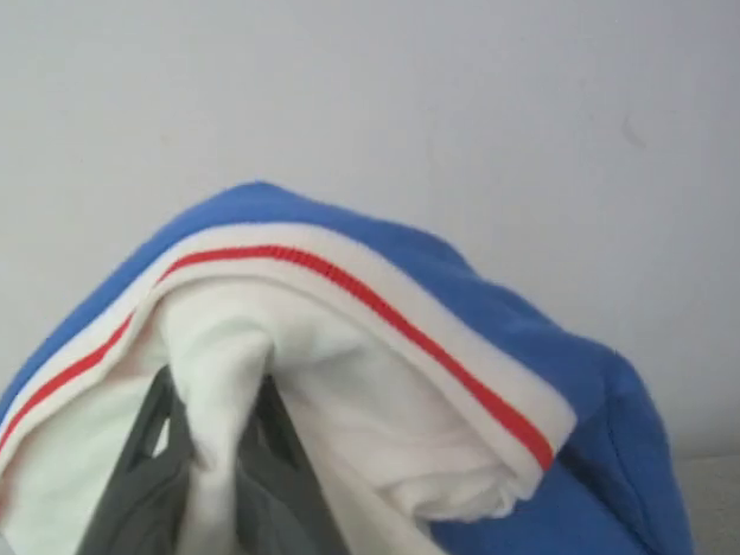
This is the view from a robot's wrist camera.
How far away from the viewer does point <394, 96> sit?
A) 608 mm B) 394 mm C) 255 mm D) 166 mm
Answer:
B
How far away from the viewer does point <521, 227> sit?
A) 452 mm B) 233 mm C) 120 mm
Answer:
A
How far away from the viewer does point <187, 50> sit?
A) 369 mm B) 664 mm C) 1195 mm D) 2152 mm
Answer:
A
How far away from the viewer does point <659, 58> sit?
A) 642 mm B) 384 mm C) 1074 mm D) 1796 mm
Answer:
B
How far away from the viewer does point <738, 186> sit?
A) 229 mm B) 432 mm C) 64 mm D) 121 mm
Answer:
B
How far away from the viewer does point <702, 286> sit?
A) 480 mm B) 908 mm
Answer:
A
